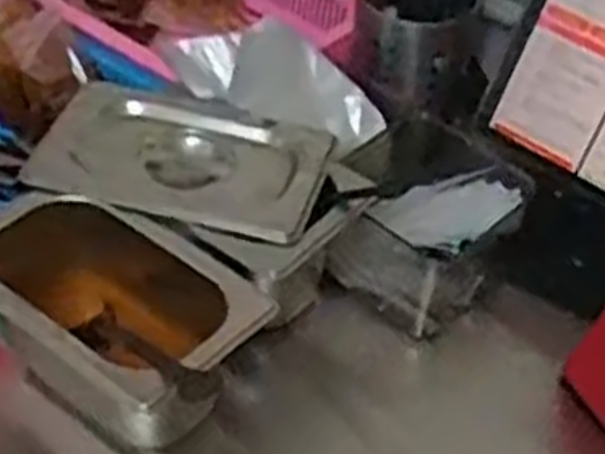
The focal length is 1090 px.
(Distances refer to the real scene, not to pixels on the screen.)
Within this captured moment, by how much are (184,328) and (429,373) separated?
178 mm

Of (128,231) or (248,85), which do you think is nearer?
(128,231)

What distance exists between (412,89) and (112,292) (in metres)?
0.27

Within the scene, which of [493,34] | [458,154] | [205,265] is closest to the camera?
[205,265]

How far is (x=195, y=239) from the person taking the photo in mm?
668

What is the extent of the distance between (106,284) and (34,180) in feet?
0.25

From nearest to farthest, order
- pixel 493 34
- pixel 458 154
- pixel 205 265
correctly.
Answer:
pixel 205 265
pixel 458 154
pixel 493 34

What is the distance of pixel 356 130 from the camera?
809mm

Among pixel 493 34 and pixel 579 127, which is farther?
pixel 493 34

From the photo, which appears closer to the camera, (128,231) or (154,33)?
(128,231)

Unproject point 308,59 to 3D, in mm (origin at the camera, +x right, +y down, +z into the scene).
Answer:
(5, -117, 788)

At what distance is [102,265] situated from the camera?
0.69 metres

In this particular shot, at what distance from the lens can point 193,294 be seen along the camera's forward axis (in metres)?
0.67

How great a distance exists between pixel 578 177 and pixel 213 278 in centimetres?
28.4

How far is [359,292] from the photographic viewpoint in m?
0.76

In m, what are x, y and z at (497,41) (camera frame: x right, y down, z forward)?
(0.152, -0.144, 0.863)

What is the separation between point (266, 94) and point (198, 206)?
12.3cm

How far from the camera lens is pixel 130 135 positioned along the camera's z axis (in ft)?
2.37

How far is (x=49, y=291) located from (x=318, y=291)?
0.627 ft

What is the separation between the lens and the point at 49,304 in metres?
0.71

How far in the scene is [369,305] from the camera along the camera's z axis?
75.6 cm

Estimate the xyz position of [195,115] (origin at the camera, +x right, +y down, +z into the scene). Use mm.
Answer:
(-70, -73, 741)

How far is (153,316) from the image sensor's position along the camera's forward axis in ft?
2.28
